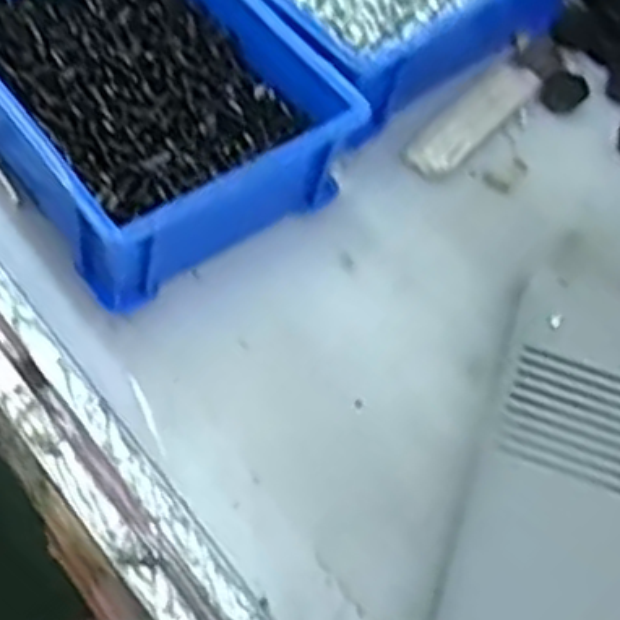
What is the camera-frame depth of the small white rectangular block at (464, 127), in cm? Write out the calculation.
Opposite edges: (415, 172), (528, 67)
Physical size across the line of sight ≈ 8.3 cm
Size in the image = sqrt((528 - 415)^2 + (172 - 67)^2) = 154 px
Focal length ≈ 1010 px
Distance = focal length * physical size / size in the image = 1010 * 8.3 / 154 = 54.4 cm
